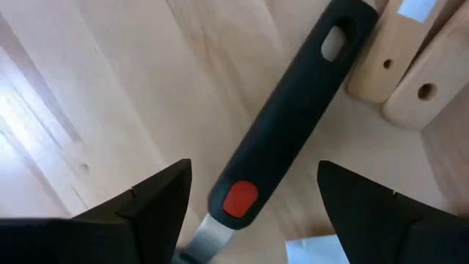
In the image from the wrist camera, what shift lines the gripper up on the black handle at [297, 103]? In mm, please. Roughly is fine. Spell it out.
right fifteen millimetres / up thirty-three millimetres
